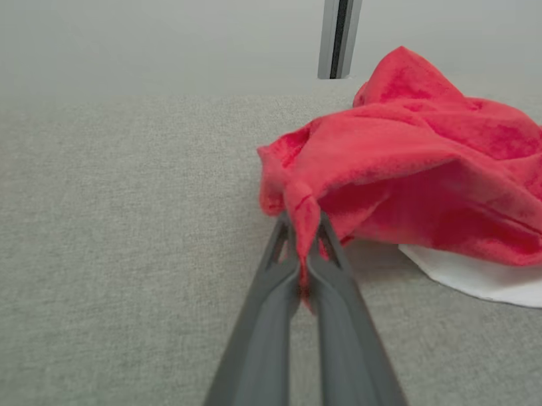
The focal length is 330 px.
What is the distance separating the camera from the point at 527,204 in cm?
13.8

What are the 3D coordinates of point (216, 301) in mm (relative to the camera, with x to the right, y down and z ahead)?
(-25, 45, 155)

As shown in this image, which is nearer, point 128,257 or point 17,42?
point 128,257

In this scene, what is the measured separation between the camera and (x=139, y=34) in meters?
0.577

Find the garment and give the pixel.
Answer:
(418, 167)

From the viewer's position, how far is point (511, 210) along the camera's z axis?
142mm

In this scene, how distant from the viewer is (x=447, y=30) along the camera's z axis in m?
0.648

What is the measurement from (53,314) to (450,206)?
7.38 inches

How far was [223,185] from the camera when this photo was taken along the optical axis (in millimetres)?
215

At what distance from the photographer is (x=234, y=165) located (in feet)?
0.756

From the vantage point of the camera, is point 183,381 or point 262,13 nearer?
point 183,381

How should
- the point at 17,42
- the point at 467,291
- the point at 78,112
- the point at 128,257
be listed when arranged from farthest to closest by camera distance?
the point at 17,42 > the point at 78,112 > the point at 128,257 > the point at 467,291

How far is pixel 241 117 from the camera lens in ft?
0.952

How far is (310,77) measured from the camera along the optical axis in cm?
67.2

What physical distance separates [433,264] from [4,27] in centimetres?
70.1

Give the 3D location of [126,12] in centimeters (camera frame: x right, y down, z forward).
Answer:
(-23.7, -31.4, 55.2)

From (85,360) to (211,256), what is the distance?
0.066m

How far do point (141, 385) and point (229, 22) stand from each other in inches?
23.61
